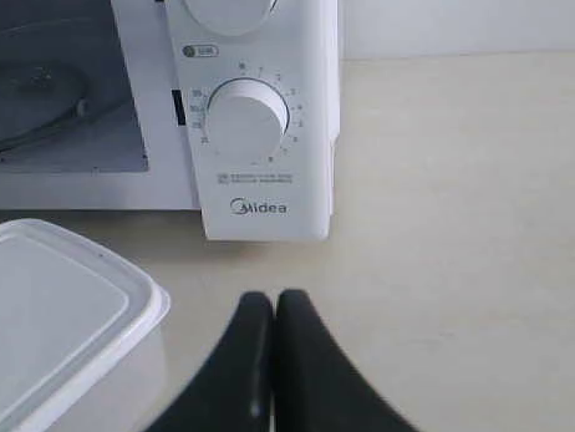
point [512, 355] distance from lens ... 33.4 centimetres
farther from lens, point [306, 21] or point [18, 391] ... point [306, 21]
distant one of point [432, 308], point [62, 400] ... point [432, 308]
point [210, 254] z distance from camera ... 41.9 centimetres
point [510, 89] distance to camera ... 57.7 centimetres
